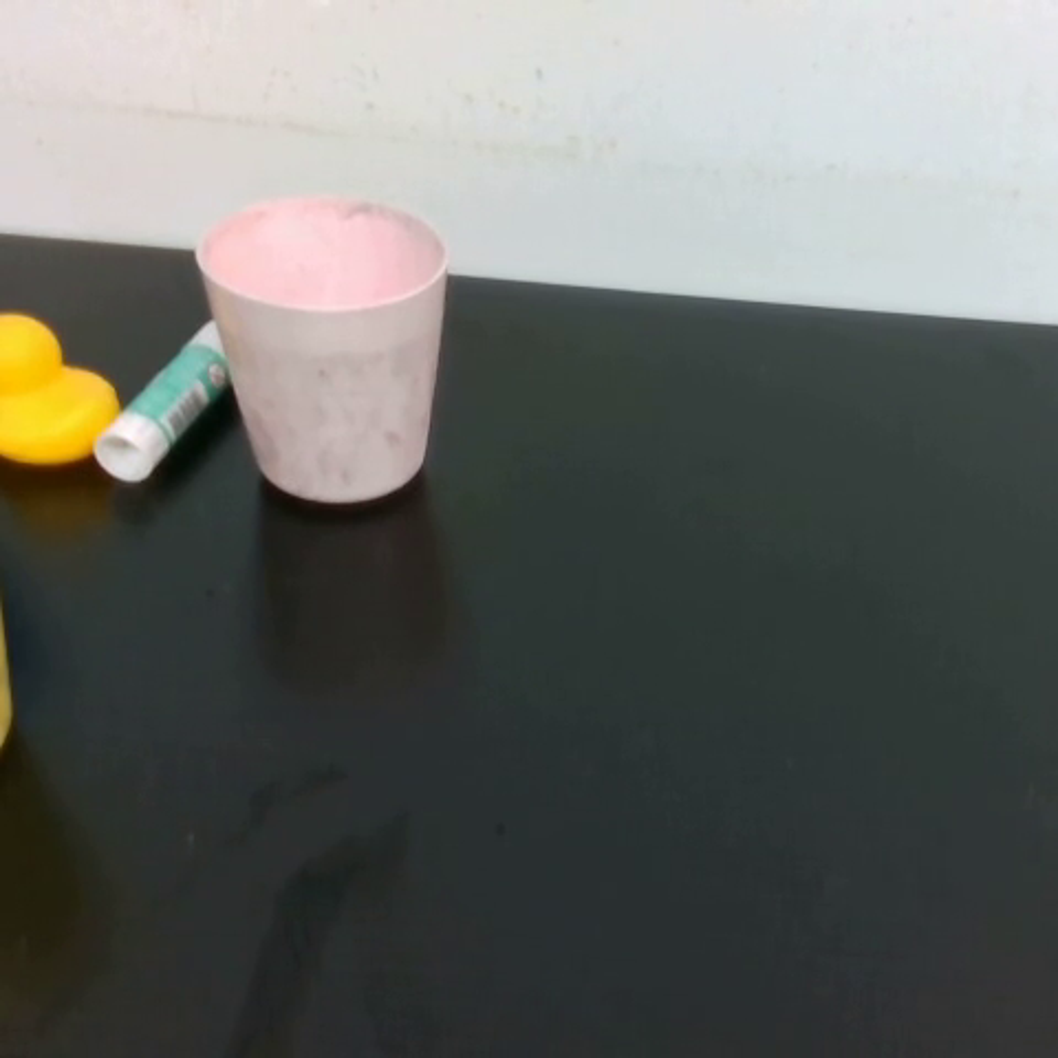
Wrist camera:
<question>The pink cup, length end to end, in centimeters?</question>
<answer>roughly 11.0 centimeters</answer>
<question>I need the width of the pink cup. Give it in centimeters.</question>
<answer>roughly 7.1 centimeters</answer>
